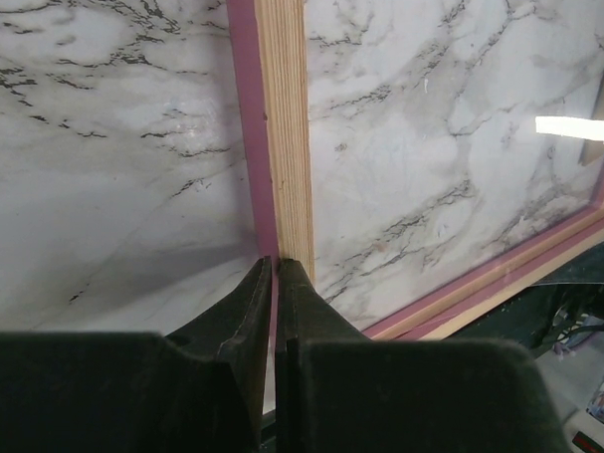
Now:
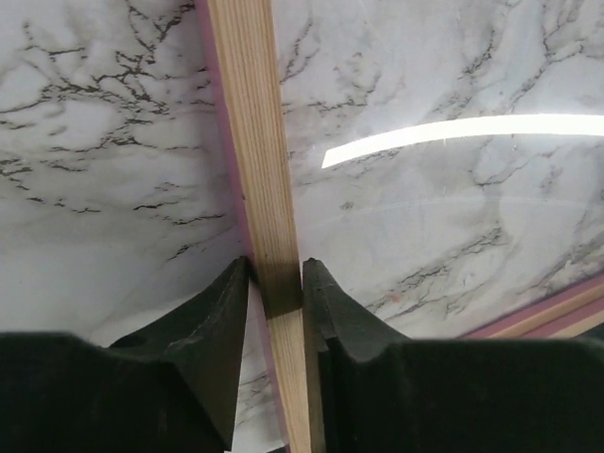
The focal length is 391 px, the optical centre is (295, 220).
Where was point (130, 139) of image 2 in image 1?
[141, 58]
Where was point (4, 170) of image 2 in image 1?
[6, 81]
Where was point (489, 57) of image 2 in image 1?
[463, 8]
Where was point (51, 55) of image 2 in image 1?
out of view
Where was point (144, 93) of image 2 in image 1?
[157, 8]
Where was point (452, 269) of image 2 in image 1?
[429, 219]
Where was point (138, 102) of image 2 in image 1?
[150, 17]
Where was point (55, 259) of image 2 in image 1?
[56, 189]
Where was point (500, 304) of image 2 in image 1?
[467, 257]
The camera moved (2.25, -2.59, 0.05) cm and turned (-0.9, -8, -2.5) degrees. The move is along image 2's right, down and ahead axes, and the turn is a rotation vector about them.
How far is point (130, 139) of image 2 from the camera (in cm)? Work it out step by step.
In image 1: (141, 58)
Lens distortion: small
With the camera's turn undone = (141, 58) rotated by (0.9, 8, 2.5) degrees = (207, 53)
Parallax in y = 53 - 139 = -86 px
Pixels from centre = 53 - 220 = -167 px
Depth = (focal length * move down - pixels from centre * move ahead) / parallax = (391 * (-2.59) - (-167) * 0.05) / (-86) = (-1012.69 - (-8.35)) / (-86) = -1004.34 / (-86) = 11.7 cm
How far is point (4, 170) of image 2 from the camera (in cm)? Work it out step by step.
In image 1: (6, 81)
Lens distortion: small
With the camera's turn undone = (6, 81) rotated by (0.9, 8, 2.5) degrees = (87, 76)
Parallax in y = 76 - 170 = -94 px
Pixels from centre = 76 - 220 = -144 px
Depth = (focal length * move down - pixels from centre * move ahead) / parallax = (391 * (-2.59) - (-144) * 0.05) / (-94) = (-1012.69 - (-7.2)) / (-94) = -1005.49 / (-94) = 10.7 cm
